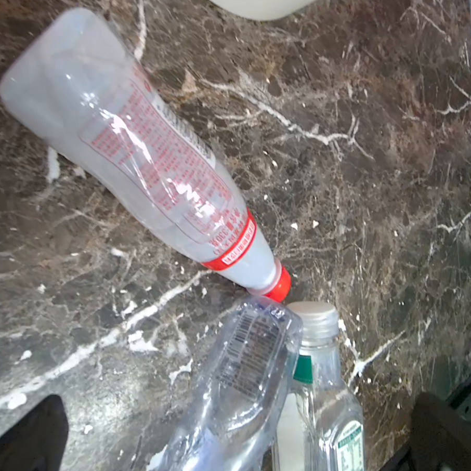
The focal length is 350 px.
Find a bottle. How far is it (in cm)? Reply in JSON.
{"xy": [77, 91], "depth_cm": 14.3}
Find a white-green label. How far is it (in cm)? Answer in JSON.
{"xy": [351, 438], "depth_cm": 24.6}
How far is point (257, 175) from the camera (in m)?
0.280
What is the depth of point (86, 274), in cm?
19.6
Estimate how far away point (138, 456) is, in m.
0.210
